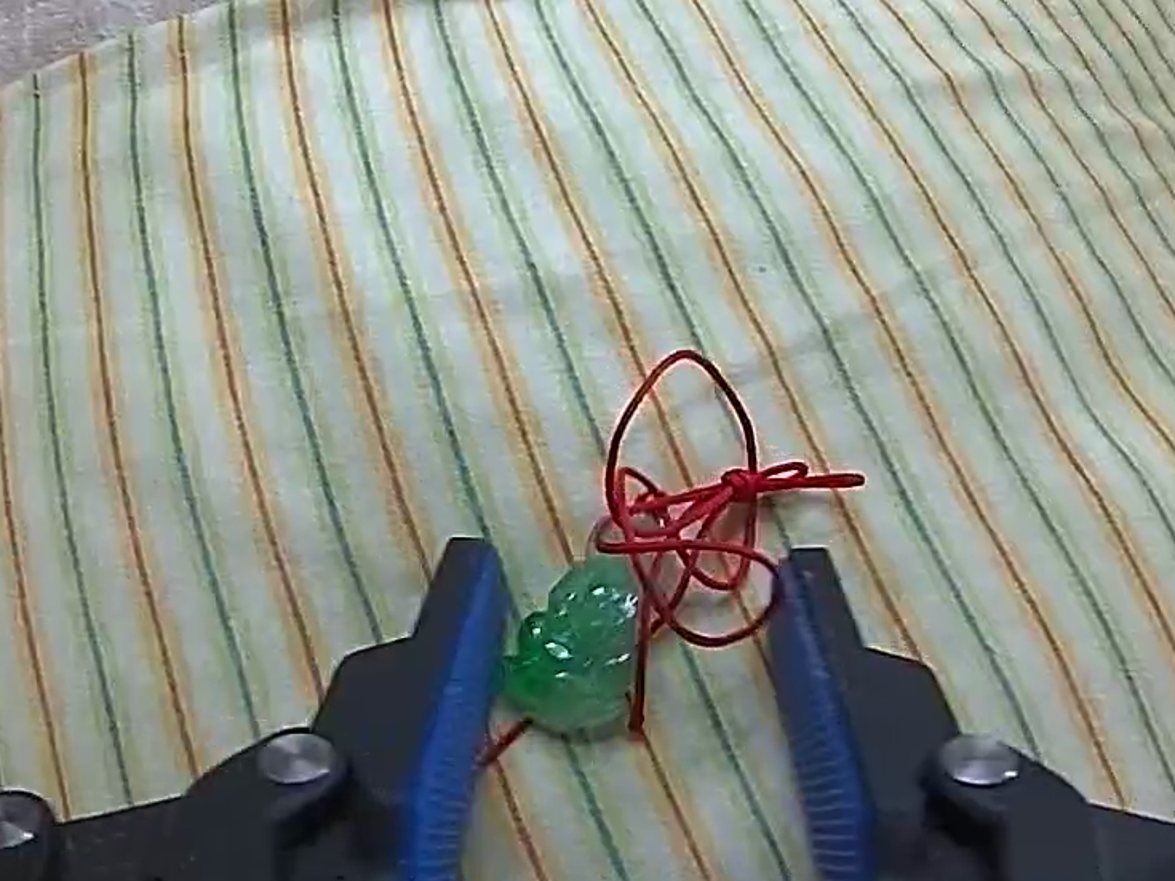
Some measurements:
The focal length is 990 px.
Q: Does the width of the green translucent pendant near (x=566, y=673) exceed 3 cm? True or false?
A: false
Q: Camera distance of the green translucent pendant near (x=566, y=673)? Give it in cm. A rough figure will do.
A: around 11 cm
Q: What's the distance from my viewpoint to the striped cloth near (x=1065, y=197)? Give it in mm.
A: around 165 mm
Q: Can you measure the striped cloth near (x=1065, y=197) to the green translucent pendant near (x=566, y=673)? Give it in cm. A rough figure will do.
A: around 12 cm
